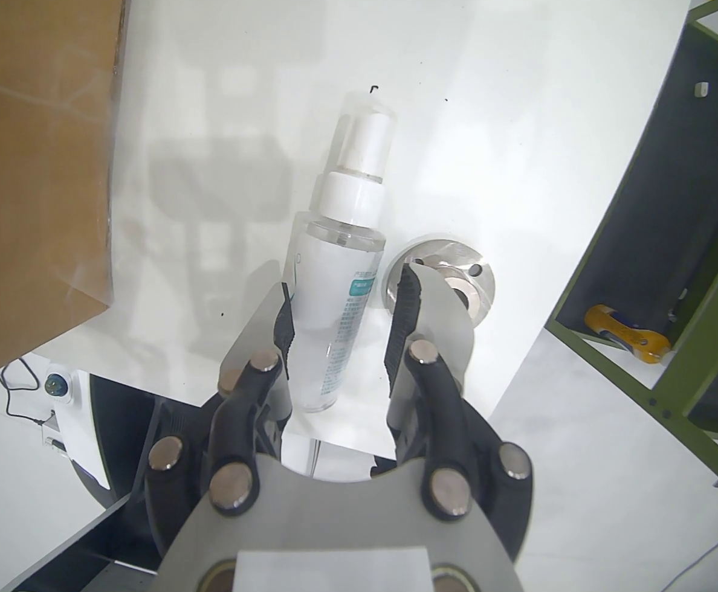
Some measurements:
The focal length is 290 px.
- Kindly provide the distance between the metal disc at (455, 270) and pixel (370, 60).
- Around 11 cm
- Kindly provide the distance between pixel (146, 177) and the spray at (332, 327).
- Around 13 cm
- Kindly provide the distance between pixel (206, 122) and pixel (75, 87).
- Around 5 cm
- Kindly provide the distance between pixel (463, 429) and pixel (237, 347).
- Around 7 cm
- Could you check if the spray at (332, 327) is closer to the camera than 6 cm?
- Nope
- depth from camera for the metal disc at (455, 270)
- Around 15 cm
